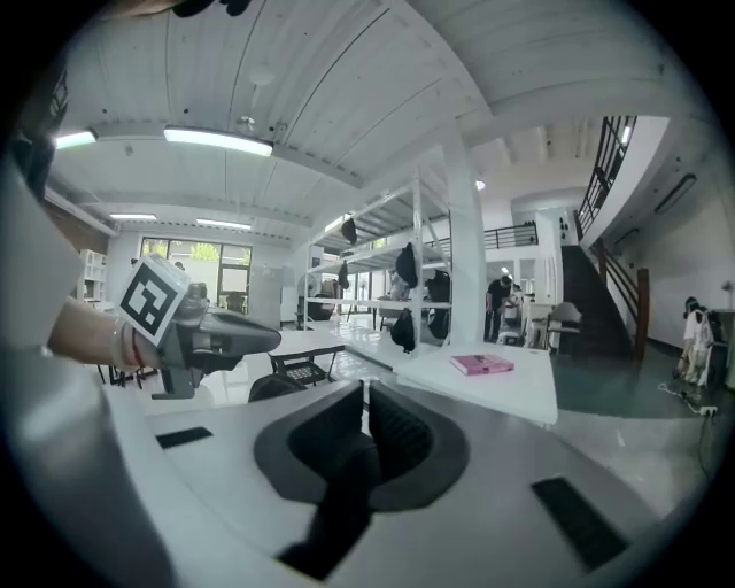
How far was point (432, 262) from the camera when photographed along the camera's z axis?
158.0 centimetres

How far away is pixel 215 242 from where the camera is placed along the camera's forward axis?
3.83 m

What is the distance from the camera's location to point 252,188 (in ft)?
7.62

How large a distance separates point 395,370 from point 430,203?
51.08 inches

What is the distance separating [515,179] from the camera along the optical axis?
168.37 inches

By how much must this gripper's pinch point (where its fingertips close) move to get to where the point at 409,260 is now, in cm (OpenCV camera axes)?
(23.4, -26.9, 91.8)

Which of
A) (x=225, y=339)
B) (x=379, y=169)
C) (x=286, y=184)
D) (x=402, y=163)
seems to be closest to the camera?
(x=225, y=339)

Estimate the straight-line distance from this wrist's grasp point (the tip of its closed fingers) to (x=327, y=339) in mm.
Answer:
1630

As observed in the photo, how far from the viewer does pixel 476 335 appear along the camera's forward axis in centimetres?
114.0

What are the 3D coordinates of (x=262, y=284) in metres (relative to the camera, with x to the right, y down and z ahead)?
(-3.131, -0.322, 4.434)

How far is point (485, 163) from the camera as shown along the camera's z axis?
4.21 metres

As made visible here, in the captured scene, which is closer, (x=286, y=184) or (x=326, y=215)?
(x=286, y=184)

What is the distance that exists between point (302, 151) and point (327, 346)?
2.31 meters

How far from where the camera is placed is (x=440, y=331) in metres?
1.79

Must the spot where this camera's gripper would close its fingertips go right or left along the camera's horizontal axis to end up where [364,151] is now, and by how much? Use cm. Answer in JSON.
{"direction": "left", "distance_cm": 8.6}

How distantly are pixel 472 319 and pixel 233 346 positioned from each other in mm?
1357

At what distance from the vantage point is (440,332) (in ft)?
5.88

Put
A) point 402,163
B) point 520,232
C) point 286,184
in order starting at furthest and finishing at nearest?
1. point 520,232
2. point 286,184
3. point 402,163

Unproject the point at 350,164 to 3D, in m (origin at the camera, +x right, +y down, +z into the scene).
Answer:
(-0.292, -1.795, 2.025)

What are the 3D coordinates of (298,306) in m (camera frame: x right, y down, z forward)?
(-2.234, 0.319, 4.953)

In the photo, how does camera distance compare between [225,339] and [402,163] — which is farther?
[402,163]

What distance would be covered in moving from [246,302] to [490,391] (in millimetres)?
5605

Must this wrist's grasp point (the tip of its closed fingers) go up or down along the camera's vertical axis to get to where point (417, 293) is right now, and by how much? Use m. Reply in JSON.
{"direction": "up", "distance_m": 0.066}

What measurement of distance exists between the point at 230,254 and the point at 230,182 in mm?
2951

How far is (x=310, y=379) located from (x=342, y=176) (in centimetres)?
254.8

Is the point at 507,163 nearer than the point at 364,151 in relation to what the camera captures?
No

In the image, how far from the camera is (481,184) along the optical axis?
4908 mm
